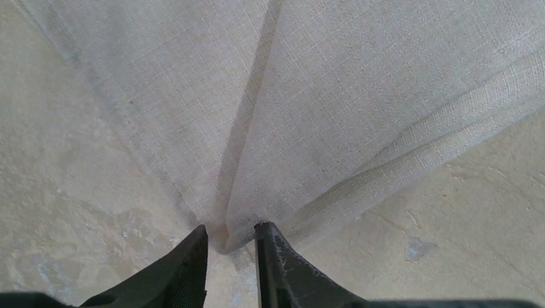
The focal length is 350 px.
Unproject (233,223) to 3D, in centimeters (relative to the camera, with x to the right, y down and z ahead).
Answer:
(-2.0, 3.5, 17.4)

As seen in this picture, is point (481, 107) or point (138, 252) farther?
point (138, 252)

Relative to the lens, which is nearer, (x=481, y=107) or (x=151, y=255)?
(x=481, y=107)

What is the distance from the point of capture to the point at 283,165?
0.547ft

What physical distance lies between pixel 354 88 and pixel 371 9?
3.2 cm

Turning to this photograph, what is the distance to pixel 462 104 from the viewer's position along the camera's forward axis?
0.163m

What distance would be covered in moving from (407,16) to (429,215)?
101 mm

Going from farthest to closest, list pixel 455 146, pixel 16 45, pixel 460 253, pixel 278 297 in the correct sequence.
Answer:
1. pixel 460 253
2. pixel 455 146
3. pixel 16 45
4. pixel 278 297

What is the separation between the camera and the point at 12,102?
0.154 meters

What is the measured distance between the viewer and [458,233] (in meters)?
0.194

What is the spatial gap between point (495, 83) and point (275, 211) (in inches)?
4.48

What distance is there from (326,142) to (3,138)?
5.94 inches

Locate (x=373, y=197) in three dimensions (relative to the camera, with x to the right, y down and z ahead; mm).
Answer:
(50, 22, 178)

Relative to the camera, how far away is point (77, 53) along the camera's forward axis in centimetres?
15.0

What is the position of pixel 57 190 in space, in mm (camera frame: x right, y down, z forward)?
(-107, 18, 169)

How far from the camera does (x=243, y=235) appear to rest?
0.176 meters

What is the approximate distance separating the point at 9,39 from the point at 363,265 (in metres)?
0.204

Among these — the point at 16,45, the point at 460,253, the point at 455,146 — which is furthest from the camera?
the point at 460,253

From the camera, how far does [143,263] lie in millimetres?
187

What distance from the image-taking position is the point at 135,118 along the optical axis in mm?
160

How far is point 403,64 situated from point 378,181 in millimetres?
55

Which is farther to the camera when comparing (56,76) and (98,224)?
(98,224)

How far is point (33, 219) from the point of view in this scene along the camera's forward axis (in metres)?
0.173
